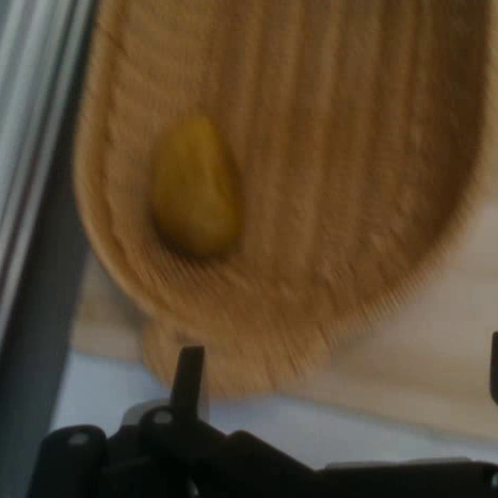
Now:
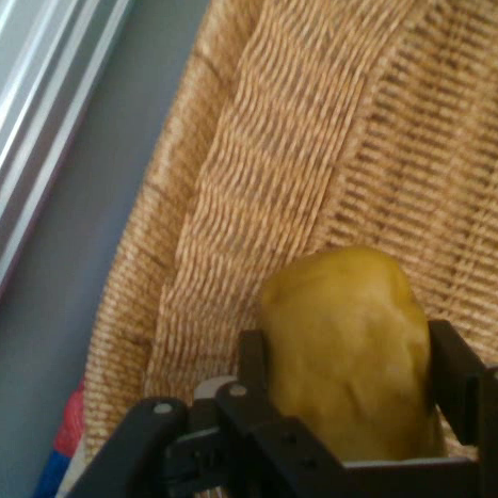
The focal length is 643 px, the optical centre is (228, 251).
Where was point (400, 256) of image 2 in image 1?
[230, 116]
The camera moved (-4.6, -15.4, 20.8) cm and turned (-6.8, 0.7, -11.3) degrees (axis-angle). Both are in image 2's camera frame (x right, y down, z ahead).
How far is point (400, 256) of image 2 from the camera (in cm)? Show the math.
Match in image 1: (230, 116)
Lens distortion: small
Without the rotation = (230, 116) rotated by (6.8, -0.7, 11.3) degrees = (257, 37)
Parallax in y = 37 - 256 = -219 px
Pixels from centre = 37 - 251 = -214 px
Depth = (focal length * move down - pixels from centre * move ahead) / parallax = (643 * (-15.4) - (-214) * 20.8) / (-219) = (-9902.2 - (-4451.2)) / (-219) = -5451 / (-219) = 24.9 cm
